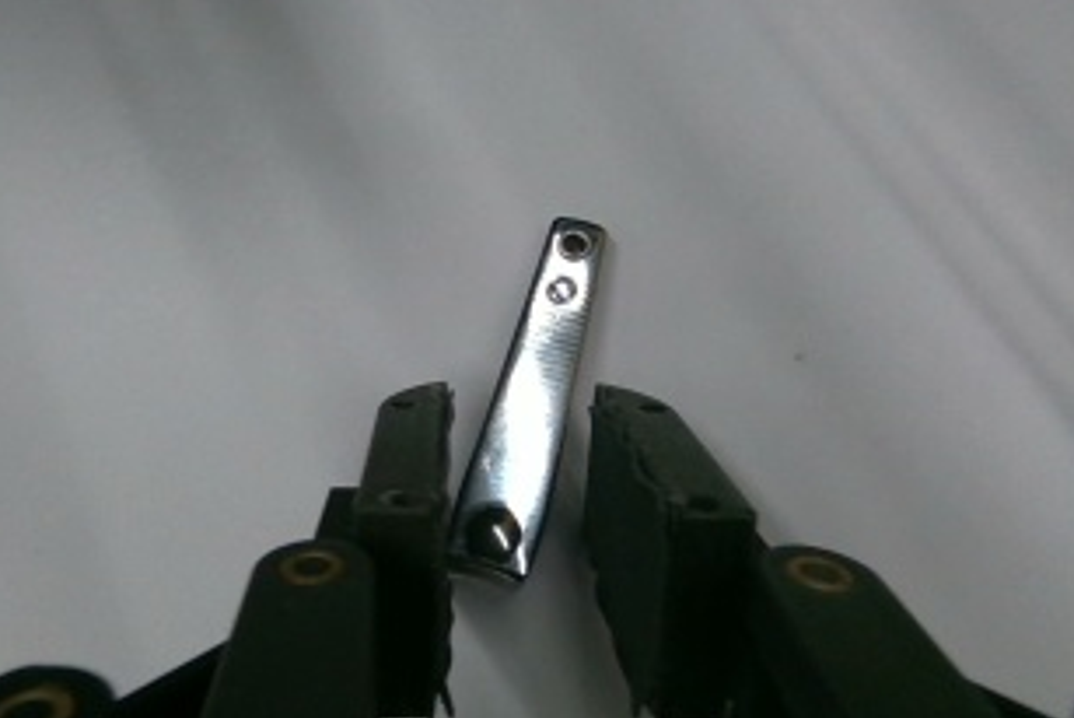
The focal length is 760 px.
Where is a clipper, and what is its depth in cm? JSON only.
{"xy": [537, 397], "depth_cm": 11.0}
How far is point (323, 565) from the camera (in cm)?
7.0
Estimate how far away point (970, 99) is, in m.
0.121
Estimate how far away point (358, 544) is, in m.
0.073
